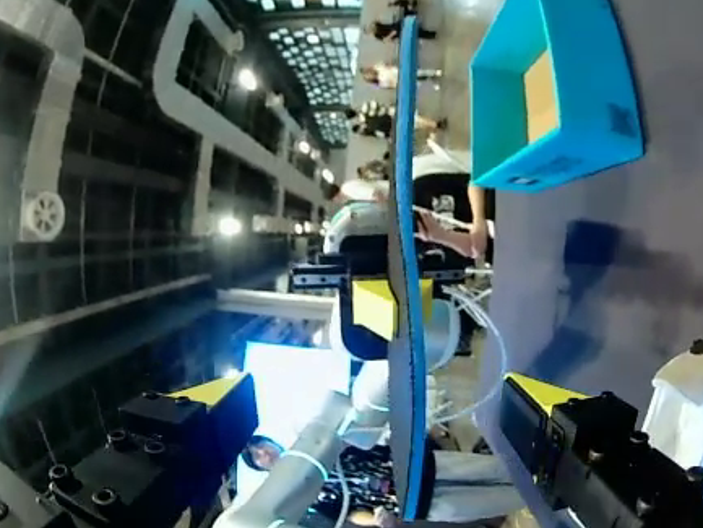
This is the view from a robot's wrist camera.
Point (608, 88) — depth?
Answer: About 29.4 cm
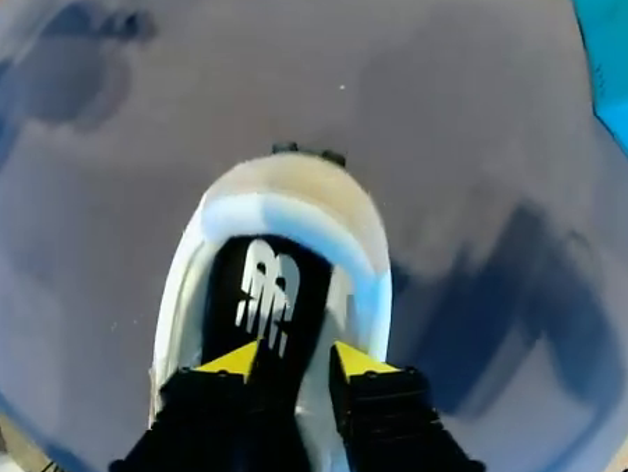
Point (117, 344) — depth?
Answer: About 17.5 cm
